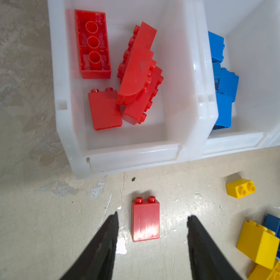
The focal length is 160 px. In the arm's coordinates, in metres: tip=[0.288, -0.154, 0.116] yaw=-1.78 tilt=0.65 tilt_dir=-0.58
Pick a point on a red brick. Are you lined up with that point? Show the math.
Red brick: pixel (145, 225)
Going straight down, the gripper lands at: (129, 192)
Offset right in the image ≈ 0.017 m
Offset up in the image ≈ -0.033 m
Image right, in the arm's axes = (cos(yaw), sin(yaw)) = (cos(-1.78), sin(-1.78)) = (-0.208, -0.978)
Image up, in the arm's axes = (-sin(yaw), cos(yaw)) = (0.978, -0.208)
Move = offset right · image right + offset up · image up = 0.017 · (-0.208, -0.978) + (-0.033) · (0.978, -0.208) = (-0.036, -0.010) m
New position = tip + move = (0.288, -0.154) + (-0.036, -0.010) = (0.252, -0.164) m
Distance to move = √((-0.036)² + (-0.010)²) = 0.037 m
Lined up (within 0.02 m)? 0.037 ≥ 0.02, so no
